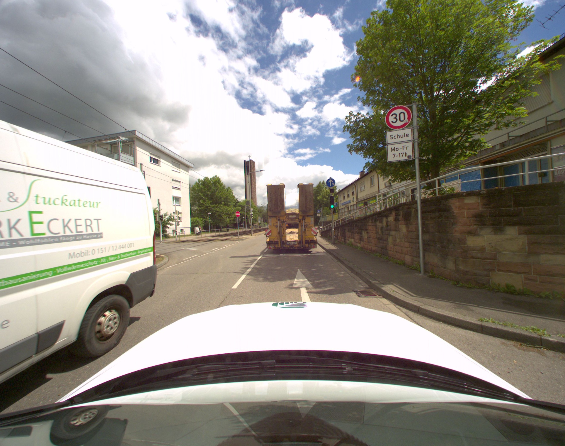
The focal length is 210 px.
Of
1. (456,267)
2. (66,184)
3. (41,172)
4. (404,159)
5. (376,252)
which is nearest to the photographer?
(41,172)

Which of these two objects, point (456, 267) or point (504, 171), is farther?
point (504, 171)

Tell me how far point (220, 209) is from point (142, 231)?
47.2 m

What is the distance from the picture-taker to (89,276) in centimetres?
232

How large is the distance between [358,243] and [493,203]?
264 inches

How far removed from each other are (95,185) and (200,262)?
655 centimetres

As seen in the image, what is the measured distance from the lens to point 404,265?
6064 mm

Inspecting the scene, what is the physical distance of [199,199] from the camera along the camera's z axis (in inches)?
1988

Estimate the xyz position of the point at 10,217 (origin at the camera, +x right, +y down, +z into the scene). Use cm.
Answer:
(-220, -3, 169)

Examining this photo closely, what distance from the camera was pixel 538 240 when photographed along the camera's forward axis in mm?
3518

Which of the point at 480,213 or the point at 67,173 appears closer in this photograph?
the point at 67,173

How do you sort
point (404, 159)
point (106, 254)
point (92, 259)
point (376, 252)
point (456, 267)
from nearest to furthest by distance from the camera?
point (92, 259) < point (106, 254) < point (456, 267) < point (404, 159) < point (376, 252)

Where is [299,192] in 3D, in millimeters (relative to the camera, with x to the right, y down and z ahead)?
(615, -1384, 10217)

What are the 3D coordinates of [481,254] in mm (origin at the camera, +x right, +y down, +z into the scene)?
(3699, 607, 4018)

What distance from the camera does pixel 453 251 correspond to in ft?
14.4

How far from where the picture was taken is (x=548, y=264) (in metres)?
3.45

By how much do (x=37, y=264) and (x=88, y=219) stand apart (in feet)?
2.12

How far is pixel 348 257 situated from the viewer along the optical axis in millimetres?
8059

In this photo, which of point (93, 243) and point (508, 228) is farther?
point (508, 228)

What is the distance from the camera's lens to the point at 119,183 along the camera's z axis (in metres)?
2.89

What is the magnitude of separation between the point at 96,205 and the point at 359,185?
113 ft

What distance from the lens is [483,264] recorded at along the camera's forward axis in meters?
3.99

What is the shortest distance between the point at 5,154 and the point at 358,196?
35688mm
